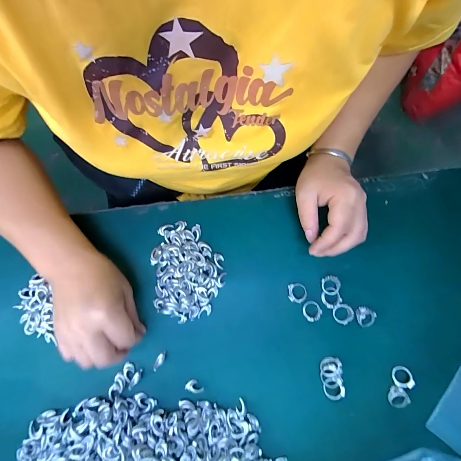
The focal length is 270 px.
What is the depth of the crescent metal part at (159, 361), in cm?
31.2
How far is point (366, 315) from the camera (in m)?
0.32
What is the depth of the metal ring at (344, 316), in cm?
32.4
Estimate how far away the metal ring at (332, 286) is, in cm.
33.0
